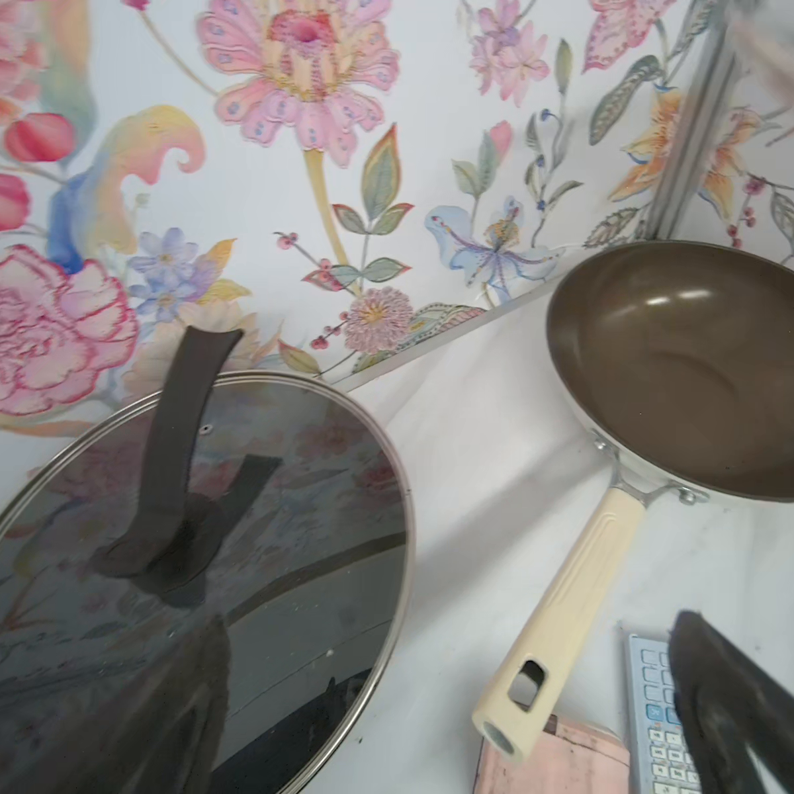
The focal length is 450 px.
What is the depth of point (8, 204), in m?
0.295
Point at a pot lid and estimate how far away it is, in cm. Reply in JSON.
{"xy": [204, 607], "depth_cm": 29.6}
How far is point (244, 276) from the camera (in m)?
0.415
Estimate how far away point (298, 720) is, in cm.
25.0
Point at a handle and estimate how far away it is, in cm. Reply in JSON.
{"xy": [544, 652], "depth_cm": 23.3}
